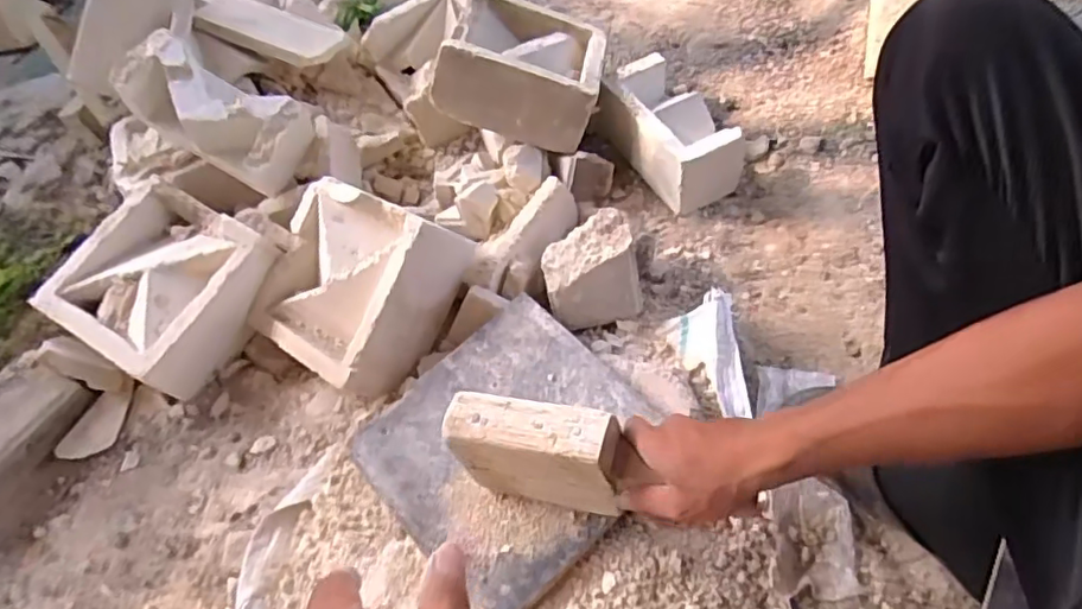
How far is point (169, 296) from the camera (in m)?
0.791
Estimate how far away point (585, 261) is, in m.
0.782
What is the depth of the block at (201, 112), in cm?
86.9
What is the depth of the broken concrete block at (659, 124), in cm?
95.1
